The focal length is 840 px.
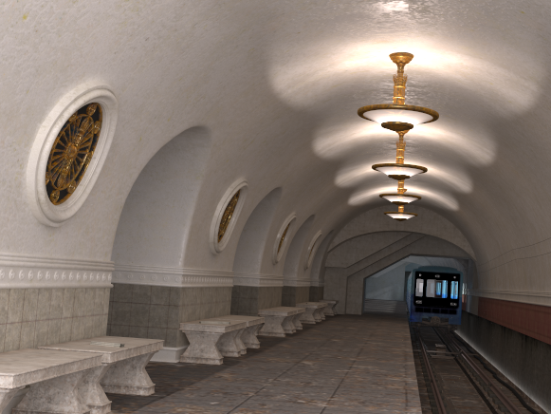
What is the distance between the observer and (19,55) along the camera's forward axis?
5.62m

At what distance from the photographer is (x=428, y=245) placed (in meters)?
31.4

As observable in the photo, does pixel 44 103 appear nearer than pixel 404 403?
Yes

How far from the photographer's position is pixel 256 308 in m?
17.0

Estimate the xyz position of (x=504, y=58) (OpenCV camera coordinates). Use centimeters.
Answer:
(257, -167, 928)

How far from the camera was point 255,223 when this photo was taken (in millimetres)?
16961

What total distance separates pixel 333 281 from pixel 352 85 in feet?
65.0

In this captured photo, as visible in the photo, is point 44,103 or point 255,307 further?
point 255,307

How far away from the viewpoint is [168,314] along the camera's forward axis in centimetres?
1113

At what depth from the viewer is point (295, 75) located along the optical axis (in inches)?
407

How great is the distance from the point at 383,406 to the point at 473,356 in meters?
20.7

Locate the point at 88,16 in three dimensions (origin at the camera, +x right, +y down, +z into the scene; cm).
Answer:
(-131, -134, 604)

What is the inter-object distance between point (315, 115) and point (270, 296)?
6841 millimetres

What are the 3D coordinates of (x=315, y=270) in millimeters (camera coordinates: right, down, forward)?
(1379, 2169, 28933)

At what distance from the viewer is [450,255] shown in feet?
102

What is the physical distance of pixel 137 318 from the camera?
36.7 feet

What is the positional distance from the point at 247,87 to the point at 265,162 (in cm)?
363

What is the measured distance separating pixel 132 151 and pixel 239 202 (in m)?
5.05

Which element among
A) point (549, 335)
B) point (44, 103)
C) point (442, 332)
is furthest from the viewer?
point (442, 332)

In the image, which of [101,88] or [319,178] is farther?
[319,178]

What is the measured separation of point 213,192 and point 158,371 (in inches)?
111

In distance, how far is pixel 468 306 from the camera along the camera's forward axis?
33.9 m

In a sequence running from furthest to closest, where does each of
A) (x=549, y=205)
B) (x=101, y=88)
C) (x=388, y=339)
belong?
(x=388, y=339) → (x=549, y=205) → (x=101, y=88)
